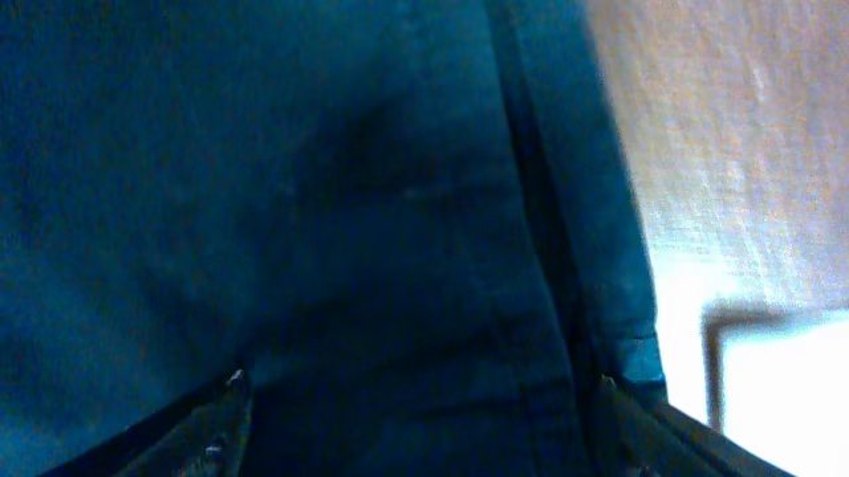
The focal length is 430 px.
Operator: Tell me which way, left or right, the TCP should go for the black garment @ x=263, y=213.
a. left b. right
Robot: a.
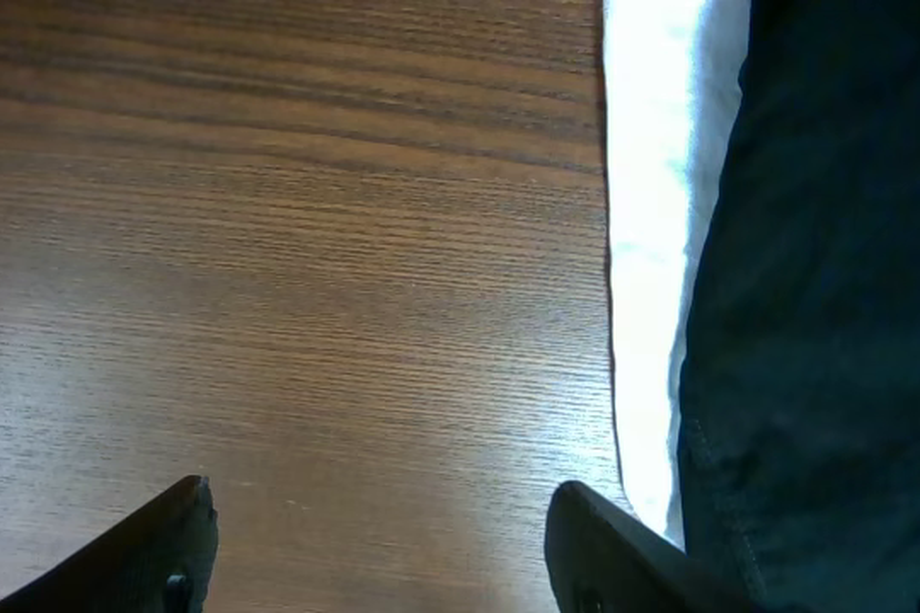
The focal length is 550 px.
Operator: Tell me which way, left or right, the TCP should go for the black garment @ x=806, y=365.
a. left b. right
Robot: b.
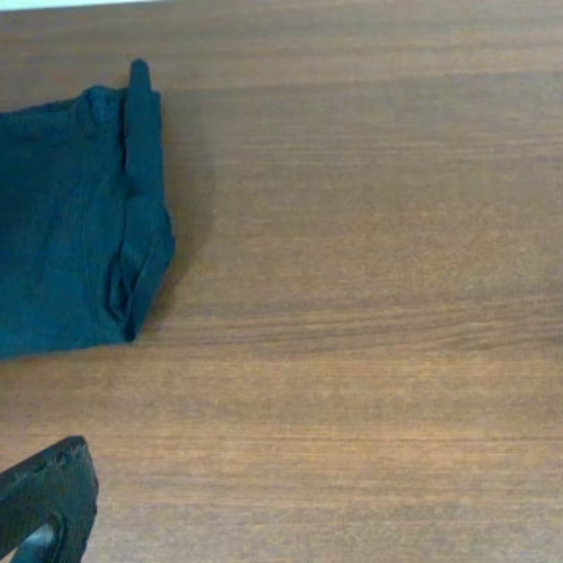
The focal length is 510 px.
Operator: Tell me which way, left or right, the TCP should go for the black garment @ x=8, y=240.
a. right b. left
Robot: b.
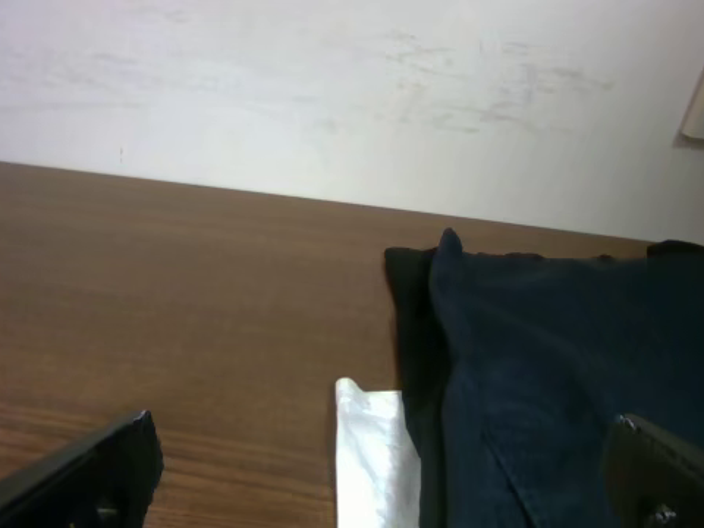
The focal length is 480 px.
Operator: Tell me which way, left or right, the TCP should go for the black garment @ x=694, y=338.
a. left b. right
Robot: b.
